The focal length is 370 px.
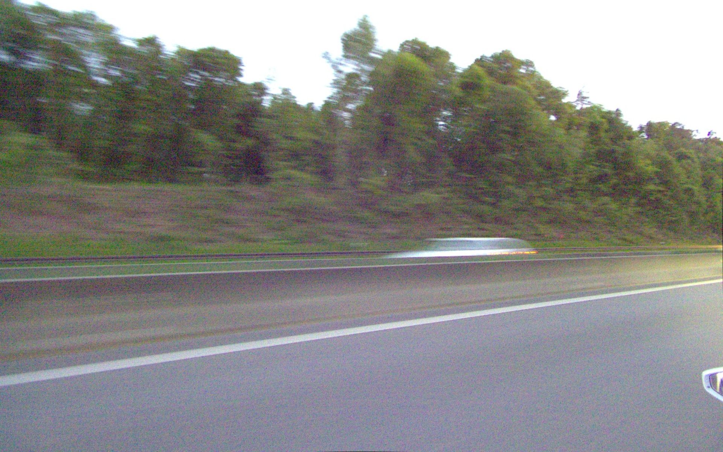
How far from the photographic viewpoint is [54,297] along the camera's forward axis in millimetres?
4310

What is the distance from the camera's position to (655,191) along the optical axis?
76119 mm

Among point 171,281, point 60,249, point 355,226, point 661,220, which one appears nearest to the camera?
point 171,281

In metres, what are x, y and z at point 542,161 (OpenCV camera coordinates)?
(28.88, -10.52, 60.29)

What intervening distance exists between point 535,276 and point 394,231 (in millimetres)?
28096

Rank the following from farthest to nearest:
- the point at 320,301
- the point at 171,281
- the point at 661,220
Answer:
the point at 661,220, the point at 320,301, the point at 171,281

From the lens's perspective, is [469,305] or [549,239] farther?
[549,239]

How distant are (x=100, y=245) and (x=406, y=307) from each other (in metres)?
23.5

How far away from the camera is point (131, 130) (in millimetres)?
57914

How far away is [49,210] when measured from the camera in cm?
2556

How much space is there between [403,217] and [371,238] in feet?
24.8

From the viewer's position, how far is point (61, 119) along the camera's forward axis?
45794 mm

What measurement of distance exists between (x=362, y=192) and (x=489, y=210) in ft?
55.1

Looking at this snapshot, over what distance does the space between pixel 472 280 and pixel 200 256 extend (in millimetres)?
18843

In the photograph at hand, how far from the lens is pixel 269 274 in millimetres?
5634

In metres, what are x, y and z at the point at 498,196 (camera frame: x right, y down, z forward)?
(18.82, -4.30, 52.09)

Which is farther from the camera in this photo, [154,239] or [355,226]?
[355,226]

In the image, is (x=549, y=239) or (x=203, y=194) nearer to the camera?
(x=203, y=194)

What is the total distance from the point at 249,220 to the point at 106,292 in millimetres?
27623

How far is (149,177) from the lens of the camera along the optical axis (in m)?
59.8

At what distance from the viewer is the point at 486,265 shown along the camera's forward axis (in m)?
8.13

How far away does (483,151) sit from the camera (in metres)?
50.9

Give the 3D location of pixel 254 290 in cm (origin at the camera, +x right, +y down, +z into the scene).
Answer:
(-162, 89, 550)
